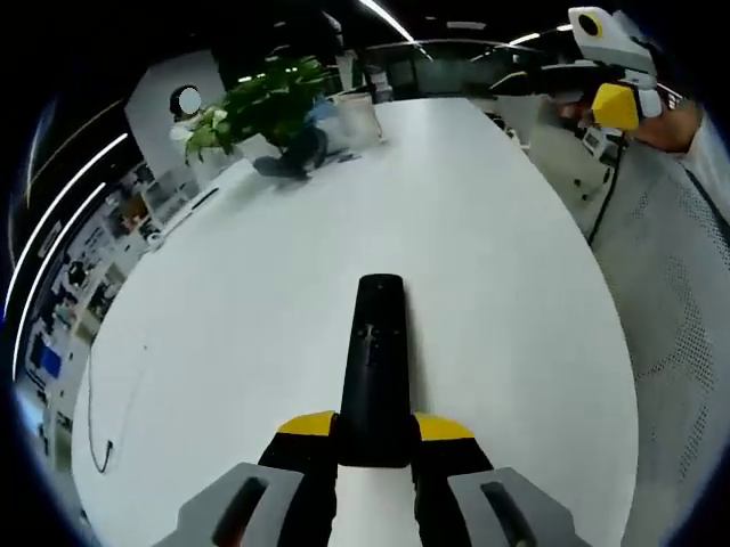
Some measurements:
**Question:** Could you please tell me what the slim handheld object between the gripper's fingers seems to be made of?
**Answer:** It seems to be made of plastic.

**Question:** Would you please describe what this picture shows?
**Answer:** A gripper with yellow-tipped fingers holds a black remote control over a white table, with green plants at the far end and a dim, office-like room around it.

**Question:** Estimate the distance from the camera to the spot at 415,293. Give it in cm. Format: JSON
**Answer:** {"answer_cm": 20.9}

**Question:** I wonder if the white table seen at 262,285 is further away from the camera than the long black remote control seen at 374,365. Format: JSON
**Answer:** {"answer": true}

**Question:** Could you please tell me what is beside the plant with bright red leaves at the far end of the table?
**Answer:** The plant's leaves are actually green rather than red, and there is a pale pot-like container beside it.

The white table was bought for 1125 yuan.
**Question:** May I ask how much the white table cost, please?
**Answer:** 1125 yuan

